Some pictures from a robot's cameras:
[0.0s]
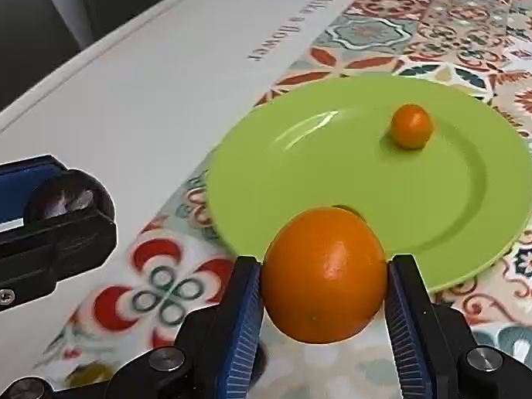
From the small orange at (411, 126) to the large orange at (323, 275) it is 236 millimeters.
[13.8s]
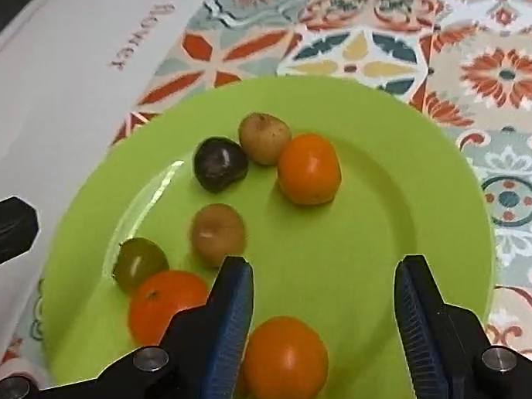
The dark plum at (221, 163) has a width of 28 millimeters.
